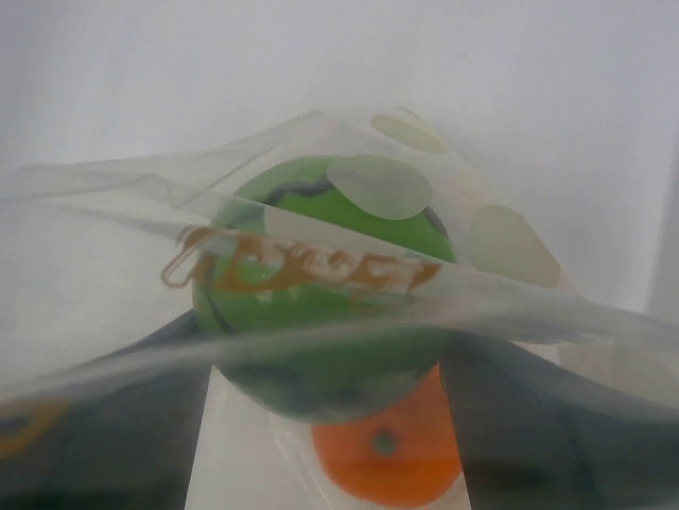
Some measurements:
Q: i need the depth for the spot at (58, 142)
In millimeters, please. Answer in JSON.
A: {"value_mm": 299}
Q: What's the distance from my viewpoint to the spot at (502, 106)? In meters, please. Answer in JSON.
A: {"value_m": 0.230}
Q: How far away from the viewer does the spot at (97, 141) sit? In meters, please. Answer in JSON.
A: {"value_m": 0.291}
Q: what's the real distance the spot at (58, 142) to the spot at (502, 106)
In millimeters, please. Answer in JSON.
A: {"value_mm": 303}
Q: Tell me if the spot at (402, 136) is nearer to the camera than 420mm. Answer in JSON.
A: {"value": true}
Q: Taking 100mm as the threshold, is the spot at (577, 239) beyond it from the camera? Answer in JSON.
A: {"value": true}
